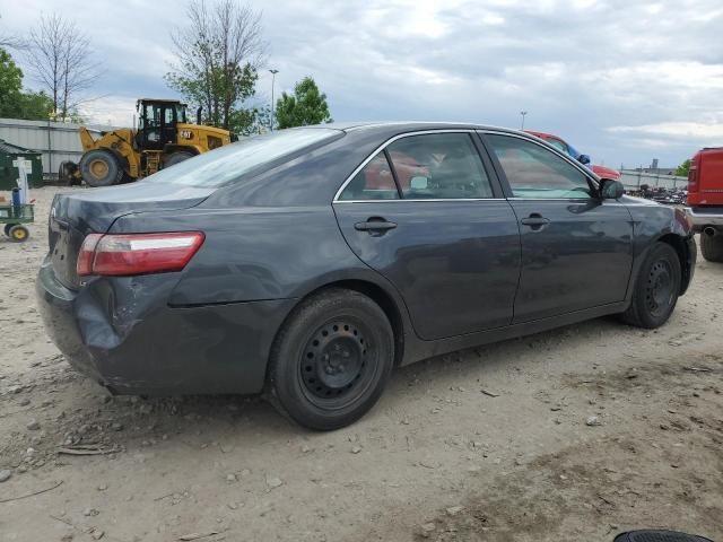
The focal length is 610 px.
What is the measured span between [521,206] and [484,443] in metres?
1.53

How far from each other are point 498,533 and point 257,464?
1.14 metres

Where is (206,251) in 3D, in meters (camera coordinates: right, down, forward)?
(-0.68, -0.09, 2.64)

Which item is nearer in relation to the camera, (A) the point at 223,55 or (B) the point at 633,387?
(B) the point at 633,387

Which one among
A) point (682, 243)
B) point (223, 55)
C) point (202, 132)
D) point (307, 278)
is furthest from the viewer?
point (223, 55)

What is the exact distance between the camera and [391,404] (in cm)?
347

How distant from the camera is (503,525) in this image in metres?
2.40

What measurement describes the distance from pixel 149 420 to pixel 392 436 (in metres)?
1.29

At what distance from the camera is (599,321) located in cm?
510

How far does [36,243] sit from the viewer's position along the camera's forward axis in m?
8.84

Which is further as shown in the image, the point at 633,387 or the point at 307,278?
the point at 633,387

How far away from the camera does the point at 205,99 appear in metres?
29.7

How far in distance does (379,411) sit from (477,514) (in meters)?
1.00

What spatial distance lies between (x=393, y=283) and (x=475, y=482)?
41.3 inches

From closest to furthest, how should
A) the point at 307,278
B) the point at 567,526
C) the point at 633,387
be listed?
the point at 567,526 < the point at 307,278 < the point at 633,387

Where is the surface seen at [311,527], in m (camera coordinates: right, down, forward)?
(-0.20, 1.01, 2.38)

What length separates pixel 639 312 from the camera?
4770 millimetres

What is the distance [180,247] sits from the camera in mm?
2598

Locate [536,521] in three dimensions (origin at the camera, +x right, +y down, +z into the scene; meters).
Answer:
(0.70, 1.00, 2.43)

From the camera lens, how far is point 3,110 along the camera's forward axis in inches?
1663

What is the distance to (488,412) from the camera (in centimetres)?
340

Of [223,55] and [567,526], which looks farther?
[223,55]

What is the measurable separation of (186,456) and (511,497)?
1.51m
